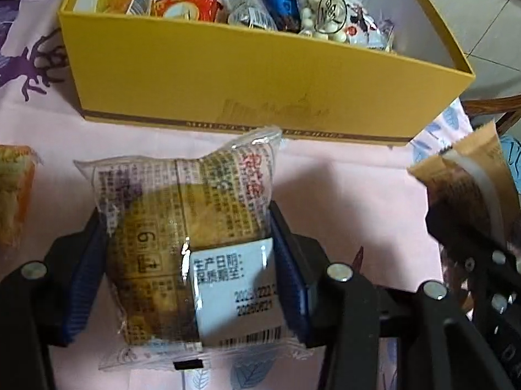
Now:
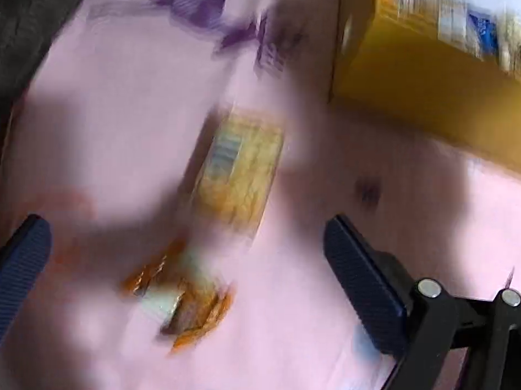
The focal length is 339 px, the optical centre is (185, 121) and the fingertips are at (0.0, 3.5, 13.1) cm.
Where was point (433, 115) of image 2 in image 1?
[191, 105]
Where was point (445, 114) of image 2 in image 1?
[203, 100]
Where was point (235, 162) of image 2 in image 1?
out of view
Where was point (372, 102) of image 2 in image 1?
[116, 106]
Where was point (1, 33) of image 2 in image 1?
out of view
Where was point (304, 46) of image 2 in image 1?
[68, 68]
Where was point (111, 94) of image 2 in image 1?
out of view
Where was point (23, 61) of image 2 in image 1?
out of view
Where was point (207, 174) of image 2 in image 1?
out of view
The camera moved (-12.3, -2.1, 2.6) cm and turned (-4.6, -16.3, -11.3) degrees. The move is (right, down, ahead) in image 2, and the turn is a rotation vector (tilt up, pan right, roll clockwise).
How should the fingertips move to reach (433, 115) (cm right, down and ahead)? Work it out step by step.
Match in image 1: (191, 105)
Lens distortion: too large to triangulate
Depth ≈ 22.0 cm
Right of the camera ≈ 20.0 cm
Down from the camera ≈ -0.4 cm
Offset = (right, down, depth) - fingertips = (20.0, -0.4, 22.0) - (0.0, 3.5, 13.1) = (20.0, -3.9, 8.9) cm
Would closing now pinch that exact spot? no
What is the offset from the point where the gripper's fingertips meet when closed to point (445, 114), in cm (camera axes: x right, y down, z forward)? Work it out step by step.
Match in image 1: (203, 100)
Lens distortion: too large to triangulate
Depth ≈ 21.2 cm
Right of the camera ≈ 20.8 cm
Down from the camera ≈ -0.5 cm
Offset = (right, down, depth) - fingertips = (20.8, -0.5, 21.2) - (0.0, 3.5, 13.1) = (20.8, -4.0, 8.1) cm
Would closing now pinch that exact spot? no
